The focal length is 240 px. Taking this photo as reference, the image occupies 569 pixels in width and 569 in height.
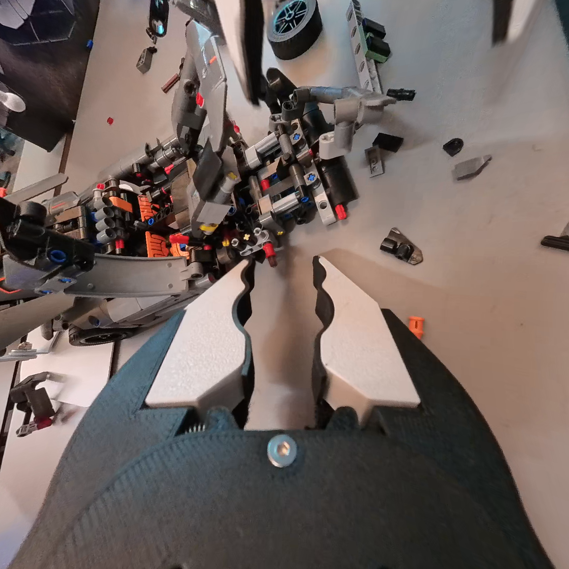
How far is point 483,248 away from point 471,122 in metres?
0.072

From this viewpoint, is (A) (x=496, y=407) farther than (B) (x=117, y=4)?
No

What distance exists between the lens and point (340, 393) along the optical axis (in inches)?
2.65

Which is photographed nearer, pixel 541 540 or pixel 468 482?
pixel 468 482

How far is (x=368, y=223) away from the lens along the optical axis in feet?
0.476

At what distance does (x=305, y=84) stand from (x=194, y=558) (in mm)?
249

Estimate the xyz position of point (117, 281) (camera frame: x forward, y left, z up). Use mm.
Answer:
(129, 90, 2)

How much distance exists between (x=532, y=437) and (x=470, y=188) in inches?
4.61

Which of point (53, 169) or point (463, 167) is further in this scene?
point (53, 169)

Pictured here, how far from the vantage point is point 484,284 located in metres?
0.116

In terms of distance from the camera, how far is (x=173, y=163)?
17.7 cm

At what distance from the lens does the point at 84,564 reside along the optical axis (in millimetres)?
36

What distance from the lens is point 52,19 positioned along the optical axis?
1.111 feet

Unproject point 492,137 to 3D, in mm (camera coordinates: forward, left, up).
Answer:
(125, -109, 77)

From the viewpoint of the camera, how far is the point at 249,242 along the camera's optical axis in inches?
5.81

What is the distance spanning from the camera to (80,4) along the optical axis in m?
0.375

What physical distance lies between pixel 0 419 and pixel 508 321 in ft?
1.640
